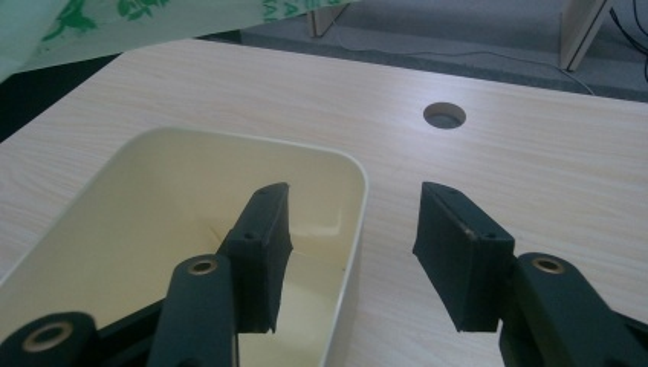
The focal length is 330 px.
(1) Range to the spot at pixel <45, 291>? No need to be exact. Write numbers in words.
Solution: seventeen centimetres
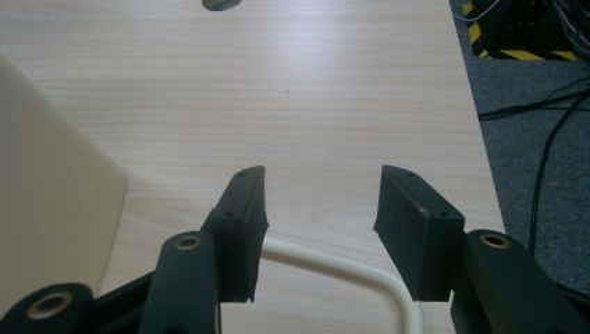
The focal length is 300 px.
(2) Range to the spot at pixel <139, 74>? No need to be exact. Write numbers in words.
Solution: thirty centimetres
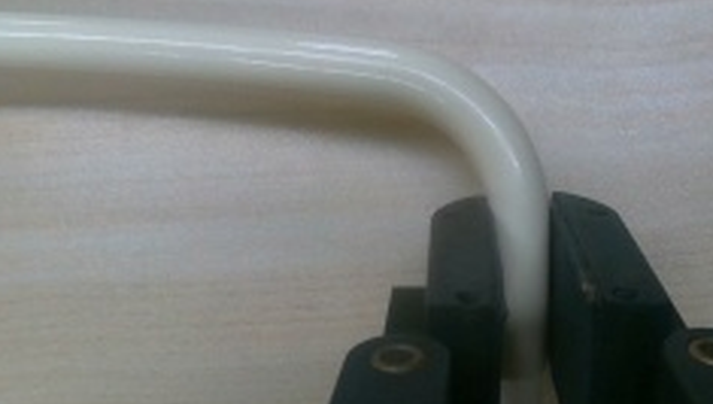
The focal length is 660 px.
(3) Range to the spot at pixel <432, 50>? No need to be exact. Write numbers in words.
Solution: twelve centimetres
